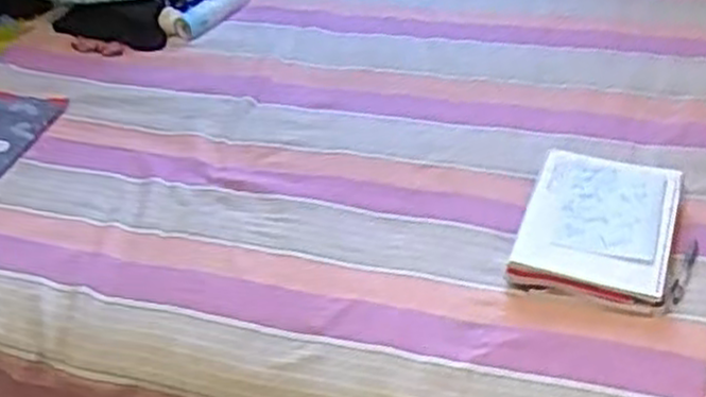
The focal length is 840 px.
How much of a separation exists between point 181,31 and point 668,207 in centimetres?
121.5

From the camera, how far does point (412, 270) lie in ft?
4.325

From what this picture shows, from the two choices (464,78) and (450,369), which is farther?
(464,78)

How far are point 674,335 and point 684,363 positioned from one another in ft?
0.164

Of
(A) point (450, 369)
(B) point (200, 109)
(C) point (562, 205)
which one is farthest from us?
(B) point (200, 109)

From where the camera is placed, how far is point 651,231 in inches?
49.34

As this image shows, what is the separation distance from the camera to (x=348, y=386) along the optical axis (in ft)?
3.832

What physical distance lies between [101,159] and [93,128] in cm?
10.0

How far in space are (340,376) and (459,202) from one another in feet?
1.289

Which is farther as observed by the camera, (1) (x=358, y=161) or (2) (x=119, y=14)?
(2) (x=119, y=14)

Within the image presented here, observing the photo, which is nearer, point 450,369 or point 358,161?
point 450,369

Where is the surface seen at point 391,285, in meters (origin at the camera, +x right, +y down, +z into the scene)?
(0.059, 0.134, 1.303)

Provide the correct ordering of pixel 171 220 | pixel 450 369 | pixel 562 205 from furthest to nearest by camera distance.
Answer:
pixel 171 220 → pixel 562 205 → pixel 450 369

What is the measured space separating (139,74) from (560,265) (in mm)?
1136

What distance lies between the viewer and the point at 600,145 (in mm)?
1543

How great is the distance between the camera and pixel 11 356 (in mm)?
1305

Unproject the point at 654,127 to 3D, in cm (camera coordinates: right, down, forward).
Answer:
(55.1, -12.9, 155.8)

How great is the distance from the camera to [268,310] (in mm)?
1280

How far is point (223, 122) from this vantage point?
64.21 inches

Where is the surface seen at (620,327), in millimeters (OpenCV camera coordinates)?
(370, 179, 1169)

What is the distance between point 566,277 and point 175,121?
836 millimetres

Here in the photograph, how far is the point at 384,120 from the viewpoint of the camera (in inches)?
63.41

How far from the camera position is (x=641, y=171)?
1.364m
